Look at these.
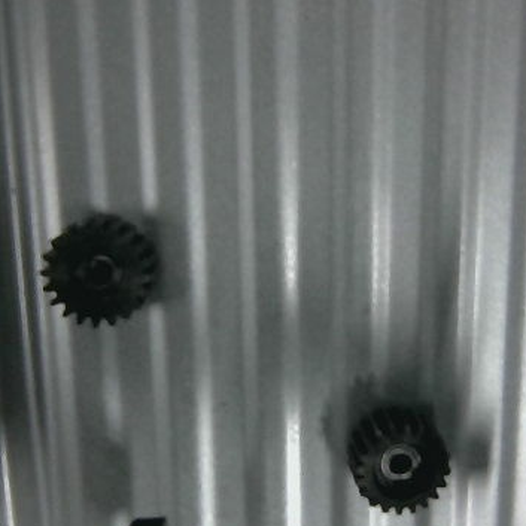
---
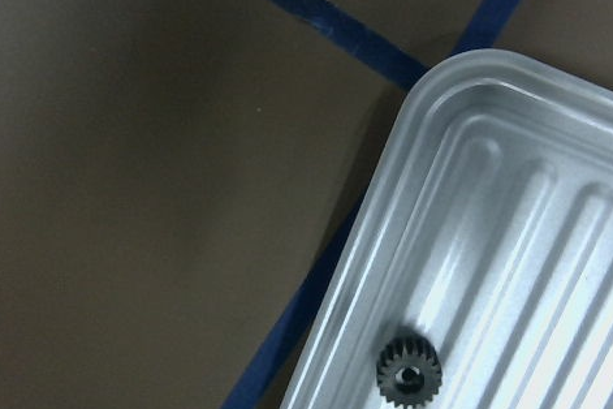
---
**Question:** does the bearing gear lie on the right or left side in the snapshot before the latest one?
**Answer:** Left.

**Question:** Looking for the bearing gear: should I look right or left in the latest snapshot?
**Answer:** Right.

